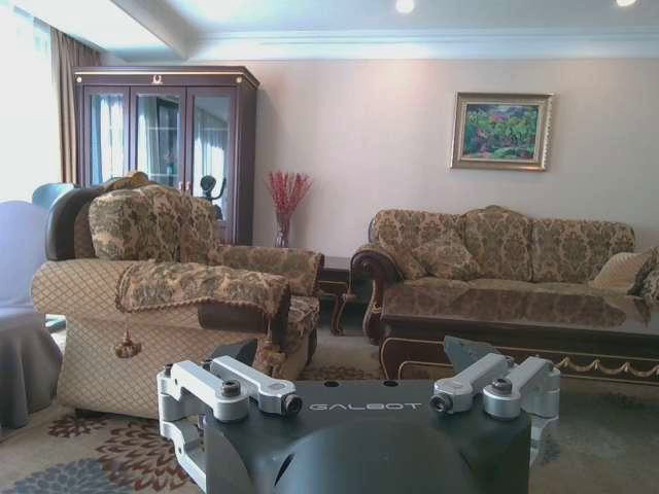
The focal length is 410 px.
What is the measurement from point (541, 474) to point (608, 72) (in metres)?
3.259

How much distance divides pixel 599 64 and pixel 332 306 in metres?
2.950

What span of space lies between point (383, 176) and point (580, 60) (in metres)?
1.829

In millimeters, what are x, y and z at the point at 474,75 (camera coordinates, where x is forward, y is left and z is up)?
(3383, -1206, 1485)

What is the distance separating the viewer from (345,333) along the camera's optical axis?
9.787 ft

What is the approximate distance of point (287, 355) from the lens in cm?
168.9

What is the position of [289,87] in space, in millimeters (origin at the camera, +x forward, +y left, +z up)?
(3597, 362, 1463)

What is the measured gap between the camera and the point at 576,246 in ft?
10.103

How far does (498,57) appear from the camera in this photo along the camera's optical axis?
334.4 cm

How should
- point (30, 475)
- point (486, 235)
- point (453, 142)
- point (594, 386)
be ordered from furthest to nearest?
point (453, 142) → point (486, 235) → point (594, 386) → point (30, 475)

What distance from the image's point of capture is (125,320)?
55.53 inches

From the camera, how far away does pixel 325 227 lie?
3.671 metres

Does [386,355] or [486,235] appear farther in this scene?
[486,235]

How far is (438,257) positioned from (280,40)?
234.6cm

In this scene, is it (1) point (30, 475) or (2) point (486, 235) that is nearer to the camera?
(1) point (30, 475)

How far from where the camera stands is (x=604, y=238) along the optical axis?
10.027 ft

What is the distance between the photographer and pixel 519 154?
3.386m
